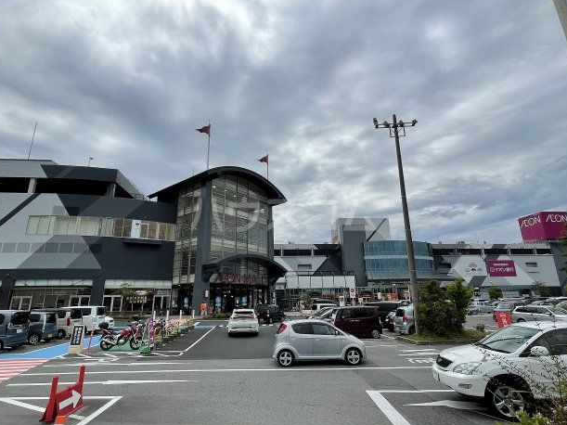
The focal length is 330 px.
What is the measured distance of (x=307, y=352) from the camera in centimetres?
1201

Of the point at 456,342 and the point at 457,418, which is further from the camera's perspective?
the point at 456,342

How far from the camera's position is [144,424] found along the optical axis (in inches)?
252

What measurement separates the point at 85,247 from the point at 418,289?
39433 mm

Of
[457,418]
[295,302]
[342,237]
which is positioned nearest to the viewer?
[457,418]

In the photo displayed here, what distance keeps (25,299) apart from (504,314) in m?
48.2

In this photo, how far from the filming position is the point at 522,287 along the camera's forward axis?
253 feet

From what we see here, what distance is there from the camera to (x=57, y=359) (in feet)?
47.9

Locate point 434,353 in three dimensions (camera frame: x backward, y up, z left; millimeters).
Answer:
(-14009, -5941, -6386)

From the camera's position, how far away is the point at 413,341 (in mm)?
16545

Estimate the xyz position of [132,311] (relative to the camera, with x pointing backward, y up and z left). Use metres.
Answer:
(-41.24, -12.27, 18.74)

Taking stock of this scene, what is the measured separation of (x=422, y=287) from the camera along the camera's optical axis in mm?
17730

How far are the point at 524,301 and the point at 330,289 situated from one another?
128ft

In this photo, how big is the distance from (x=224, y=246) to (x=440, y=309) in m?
31.1

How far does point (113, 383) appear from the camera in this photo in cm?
979

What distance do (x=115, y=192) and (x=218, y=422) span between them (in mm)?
51280

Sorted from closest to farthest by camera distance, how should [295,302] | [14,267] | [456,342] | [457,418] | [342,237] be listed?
[457,418], [456,342], [14,267], [295,302], [342,237]

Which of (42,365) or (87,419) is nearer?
(87,419)

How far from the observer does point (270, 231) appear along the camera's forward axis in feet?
171

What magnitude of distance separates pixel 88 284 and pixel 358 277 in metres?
52.9

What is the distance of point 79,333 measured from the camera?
51.5 ft

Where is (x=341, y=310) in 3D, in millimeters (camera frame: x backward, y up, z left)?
(-19553, -5771, -3443)

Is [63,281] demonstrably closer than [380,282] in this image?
Yes
